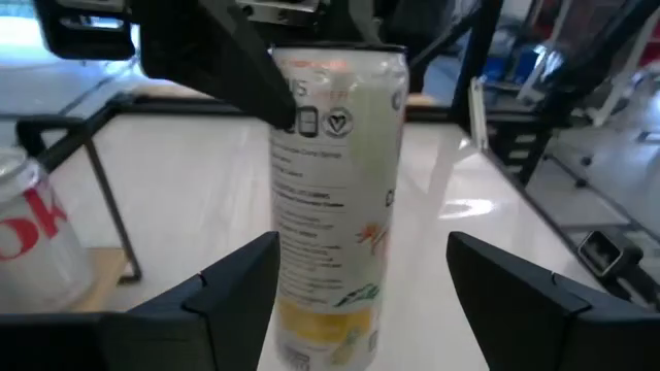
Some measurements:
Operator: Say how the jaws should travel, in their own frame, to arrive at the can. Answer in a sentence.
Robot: The can is 1.1 cm to the left, 0.6 cm up and 3.1 cm forward.
